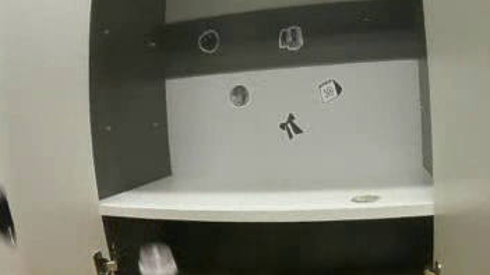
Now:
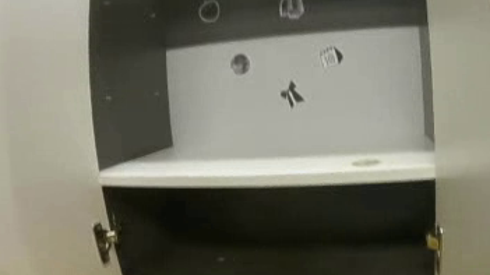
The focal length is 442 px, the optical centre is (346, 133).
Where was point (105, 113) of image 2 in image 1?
[104, 143]
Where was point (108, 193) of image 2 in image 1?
[107, 223]
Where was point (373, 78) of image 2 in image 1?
[371, 112]
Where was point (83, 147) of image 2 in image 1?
[82, 175]
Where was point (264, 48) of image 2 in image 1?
[263, 79]
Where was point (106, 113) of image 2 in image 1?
[105, 143]
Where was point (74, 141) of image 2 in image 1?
[73, 169]
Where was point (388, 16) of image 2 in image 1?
[387, 48]
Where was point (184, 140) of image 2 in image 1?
[183, 171]
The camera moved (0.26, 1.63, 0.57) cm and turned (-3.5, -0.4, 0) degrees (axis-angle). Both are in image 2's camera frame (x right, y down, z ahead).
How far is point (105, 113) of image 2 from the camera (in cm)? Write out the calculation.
In image 1: (104, 143)
Lens distortion: too large to triangulate
Estimated depth ≈ 64.9 cm
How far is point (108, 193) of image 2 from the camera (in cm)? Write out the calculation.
In image 1: (107, 223)
Lens distortion: too large to triangulate
Estimated depth ≈ 64.5 cm
